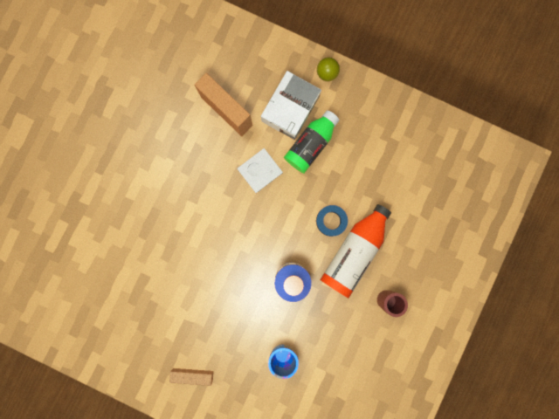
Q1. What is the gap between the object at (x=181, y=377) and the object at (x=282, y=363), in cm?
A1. 11

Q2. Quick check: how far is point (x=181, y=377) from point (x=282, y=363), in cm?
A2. 18

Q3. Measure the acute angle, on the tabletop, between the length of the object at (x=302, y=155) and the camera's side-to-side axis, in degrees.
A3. 52

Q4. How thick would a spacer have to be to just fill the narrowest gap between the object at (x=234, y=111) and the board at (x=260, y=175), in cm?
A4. 4

